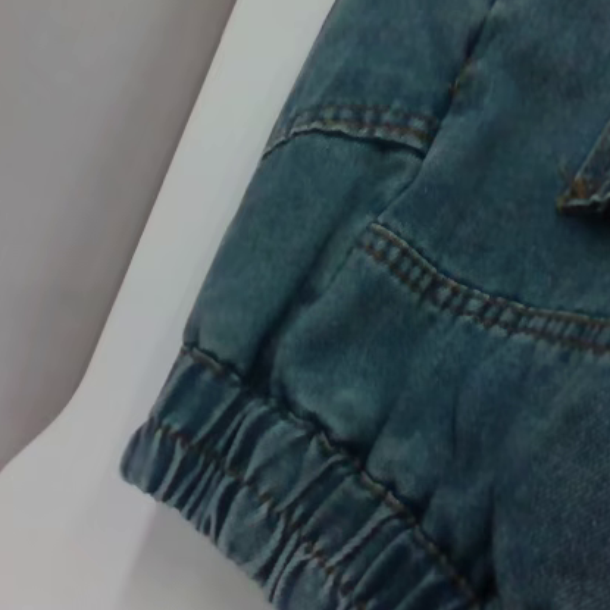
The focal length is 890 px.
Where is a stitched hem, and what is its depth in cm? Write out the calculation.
Location: (221, 453)
Endpoints: (251, 576), (354, 458)
Span in the image = sqrt((354 - 251)**2 + (576 - 458)**2) = 157 px
True span ~ 4.3 cm
Distance = focal length * true span / span in the image = 890 * 4.3 / 157 = 24.4 cm
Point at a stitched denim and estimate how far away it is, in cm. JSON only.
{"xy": [435, 407], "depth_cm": 25.8}
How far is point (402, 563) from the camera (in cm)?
24.0
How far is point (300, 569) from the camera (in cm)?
24.6
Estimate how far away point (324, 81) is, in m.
0.307
